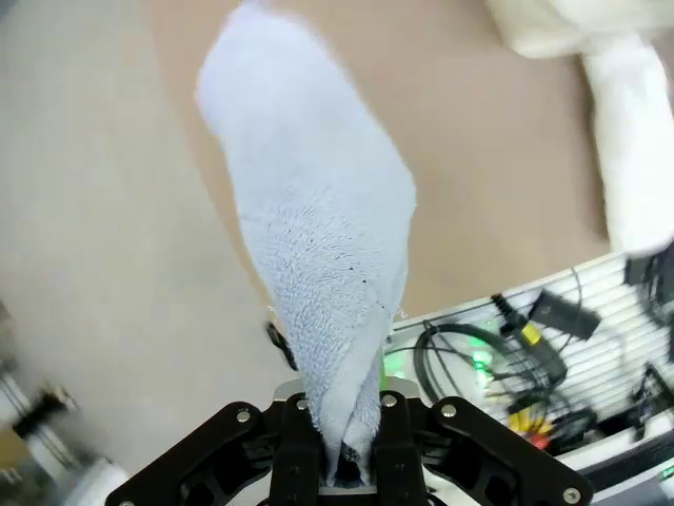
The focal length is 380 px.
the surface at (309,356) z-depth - 0.11 metres.
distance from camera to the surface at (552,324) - 0.59 metres.
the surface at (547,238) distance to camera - 0.41 metres.
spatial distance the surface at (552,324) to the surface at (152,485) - 0.67 metres.
